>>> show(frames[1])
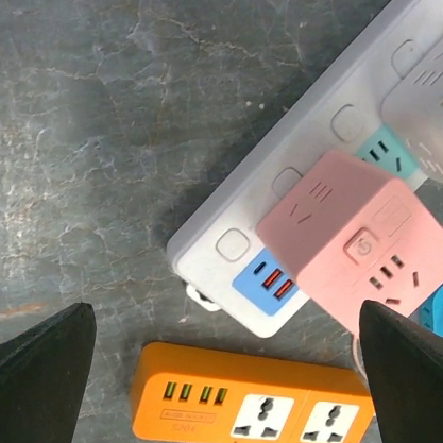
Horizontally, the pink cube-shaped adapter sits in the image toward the right.
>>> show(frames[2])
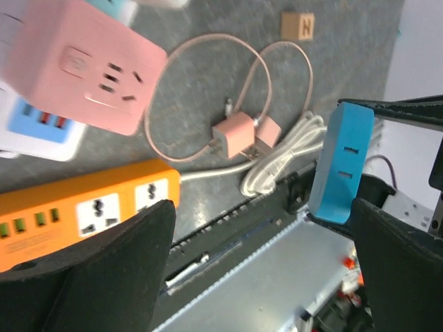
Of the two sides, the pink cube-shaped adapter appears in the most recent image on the left.
